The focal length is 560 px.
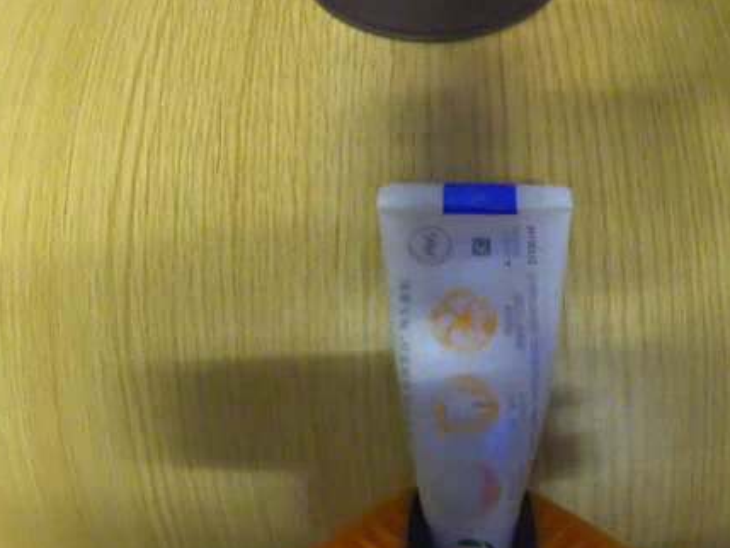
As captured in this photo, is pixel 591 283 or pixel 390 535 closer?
pixel 390 535

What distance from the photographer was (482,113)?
0.157 m

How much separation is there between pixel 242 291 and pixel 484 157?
0.282 ft

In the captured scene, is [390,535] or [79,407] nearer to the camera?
[390,535]

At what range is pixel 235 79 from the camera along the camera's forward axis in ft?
0.559

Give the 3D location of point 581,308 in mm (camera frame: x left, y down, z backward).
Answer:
(-62, 12, -148)

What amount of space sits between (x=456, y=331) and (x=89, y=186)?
0.476 ft

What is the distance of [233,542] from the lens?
15.7cm

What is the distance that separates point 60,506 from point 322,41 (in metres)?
0.214

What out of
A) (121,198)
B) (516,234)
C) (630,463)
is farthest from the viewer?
(121,198)

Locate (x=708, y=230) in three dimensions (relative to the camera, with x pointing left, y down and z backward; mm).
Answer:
(-106, -15, -144)

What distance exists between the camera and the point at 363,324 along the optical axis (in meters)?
0.156

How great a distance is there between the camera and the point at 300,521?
6.08 inches

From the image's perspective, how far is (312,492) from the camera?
155 mm

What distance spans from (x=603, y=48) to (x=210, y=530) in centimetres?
22.4

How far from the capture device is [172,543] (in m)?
0.160

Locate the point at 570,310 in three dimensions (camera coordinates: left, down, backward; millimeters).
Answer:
(-59, 12, -149)

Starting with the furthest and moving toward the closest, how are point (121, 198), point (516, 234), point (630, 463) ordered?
point (121, 198) → point (630, 463) → point (516, 234)

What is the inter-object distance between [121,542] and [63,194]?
142mm

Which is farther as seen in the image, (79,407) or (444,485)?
(79,407)

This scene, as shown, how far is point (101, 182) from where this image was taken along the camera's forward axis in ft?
0.572

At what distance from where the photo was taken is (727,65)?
14.7 cm

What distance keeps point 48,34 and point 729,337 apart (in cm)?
29.6
